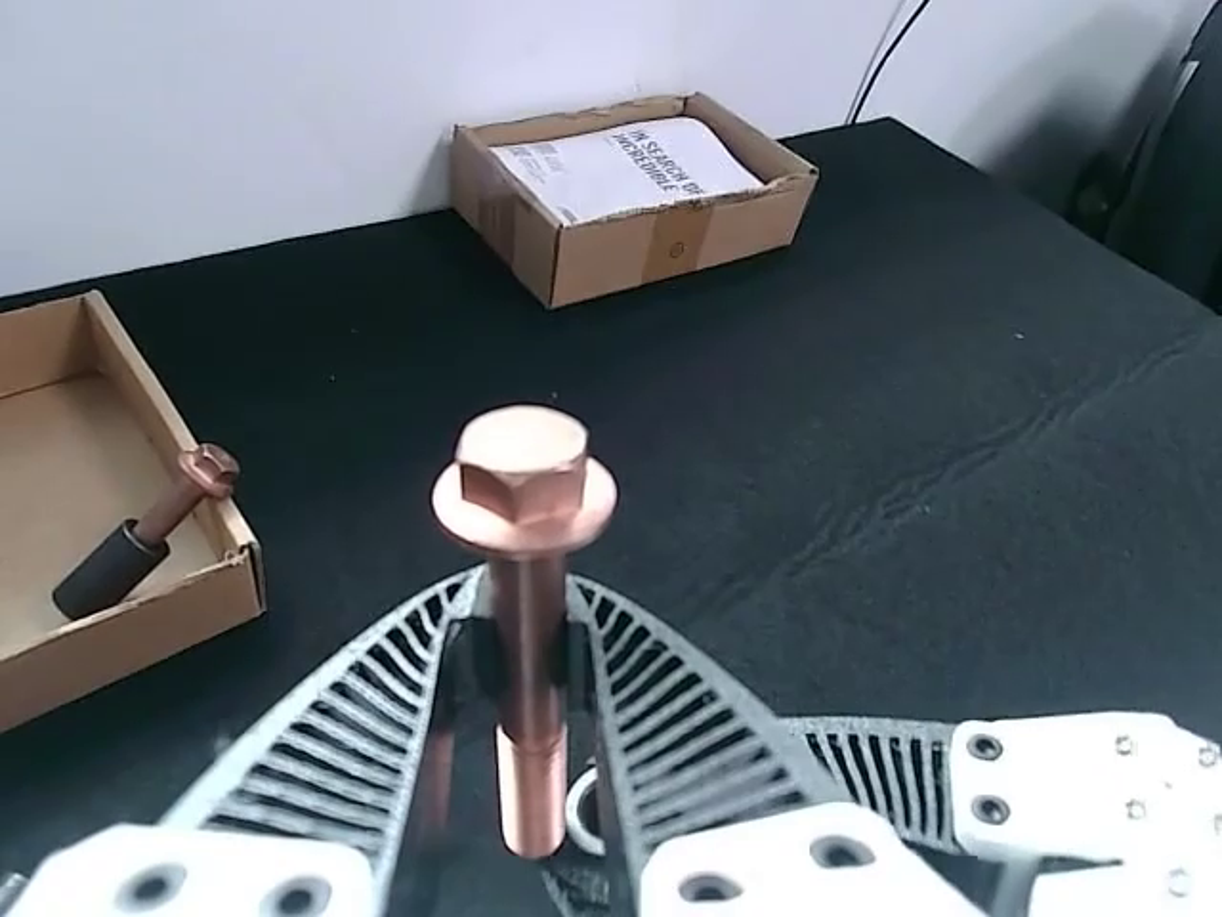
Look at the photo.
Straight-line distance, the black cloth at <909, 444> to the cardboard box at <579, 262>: 18.9 centimetres.
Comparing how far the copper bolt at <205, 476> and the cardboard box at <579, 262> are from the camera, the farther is the cardboard box.
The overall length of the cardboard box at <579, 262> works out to 20.4 centimetres.
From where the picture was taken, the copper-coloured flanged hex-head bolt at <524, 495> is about 9.6 centimetres away.
